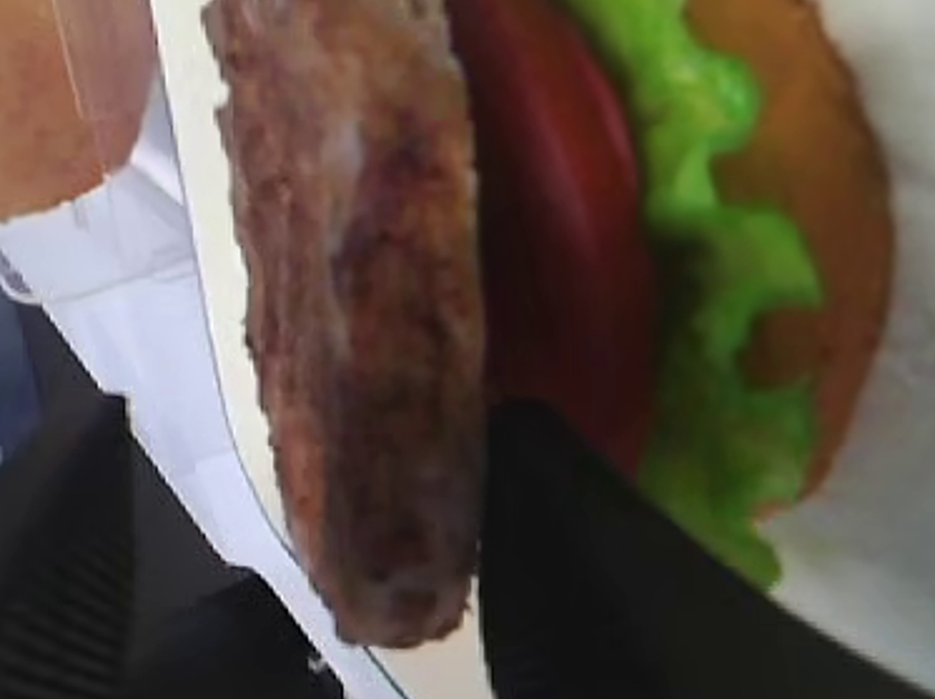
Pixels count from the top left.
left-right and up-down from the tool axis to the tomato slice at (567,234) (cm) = right: 2.5, up: 2.1
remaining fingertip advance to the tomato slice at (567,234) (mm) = 9
